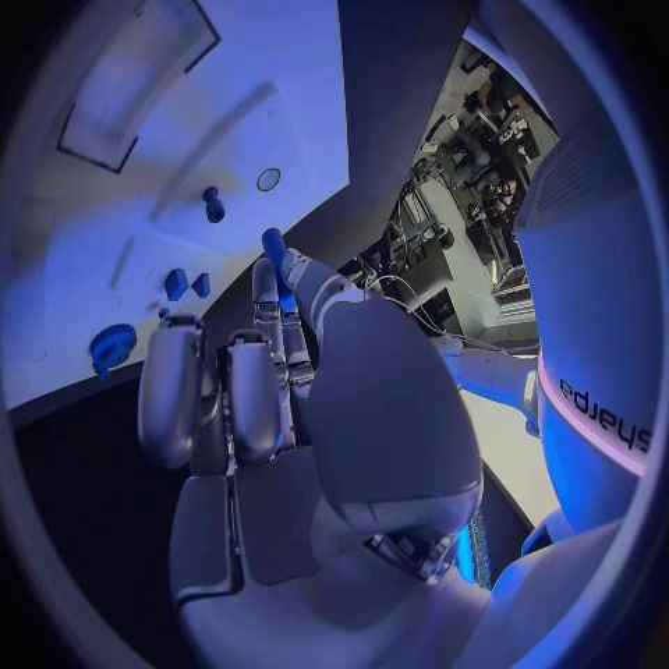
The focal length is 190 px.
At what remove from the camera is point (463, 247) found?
2.563m

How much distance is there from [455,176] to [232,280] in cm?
290.3

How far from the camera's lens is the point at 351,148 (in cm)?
16.8

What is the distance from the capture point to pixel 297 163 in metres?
0.145

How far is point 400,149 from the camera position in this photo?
21.2 centimetres

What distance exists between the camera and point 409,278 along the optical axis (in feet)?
4.620

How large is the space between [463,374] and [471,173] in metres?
2.550

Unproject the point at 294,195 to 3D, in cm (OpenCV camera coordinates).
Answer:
(-3.8, -12.3, 18.5)

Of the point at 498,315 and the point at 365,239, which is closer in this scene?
the point at 365,239

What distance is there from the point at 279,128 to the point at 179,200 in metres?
0.082

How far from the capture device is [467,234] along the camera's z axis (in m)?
2.496

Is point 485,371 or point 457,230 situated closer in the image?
point 485,371

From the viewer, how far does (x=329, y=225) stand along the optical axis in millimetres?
315

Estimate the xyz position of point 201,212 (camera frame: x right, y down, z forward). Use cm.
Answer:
(-10.1, -7.7, 11.6)

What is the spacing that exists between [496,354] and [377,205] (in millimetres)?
385

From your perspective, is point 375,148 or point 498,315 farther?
point 498,315

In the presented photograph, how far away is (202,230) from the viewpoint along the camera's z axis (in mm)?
134
